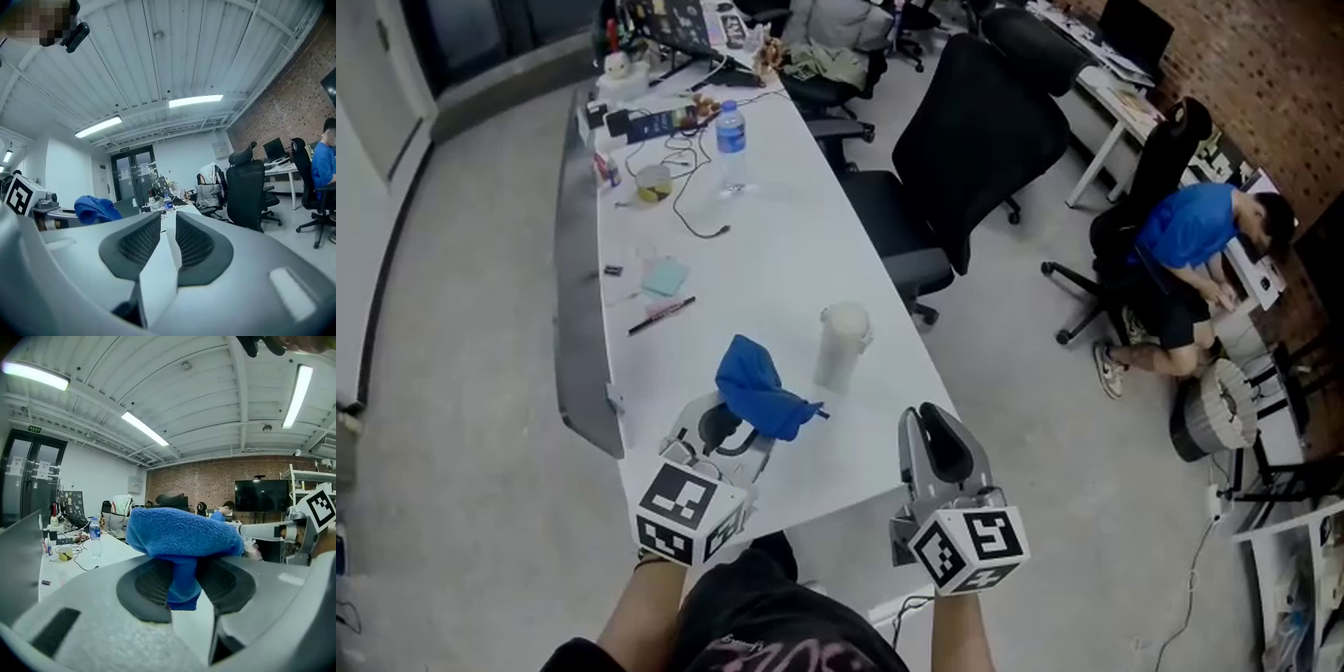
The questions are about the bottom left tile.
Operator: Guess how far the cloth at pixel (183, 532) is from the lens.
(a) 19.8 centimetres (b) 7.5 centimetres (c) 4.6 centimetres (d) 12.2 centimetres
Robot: (b)
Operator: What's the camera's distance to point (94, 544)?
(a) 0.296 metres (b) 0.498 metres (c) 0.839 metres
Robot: (b)
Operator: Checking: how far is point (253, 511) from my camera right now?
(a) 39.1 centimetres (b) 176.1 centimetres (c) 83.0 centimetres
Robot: (b)
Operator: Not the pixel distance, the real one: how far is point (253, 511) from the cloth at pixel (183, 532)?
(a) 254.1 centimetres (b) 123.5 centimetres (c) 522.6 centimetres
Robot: (a)
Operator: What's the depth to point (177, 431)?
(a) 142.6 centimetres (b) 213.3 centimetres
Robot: (b)
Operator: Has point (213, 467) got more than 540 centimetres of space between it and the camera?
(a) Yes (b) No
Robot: (b)
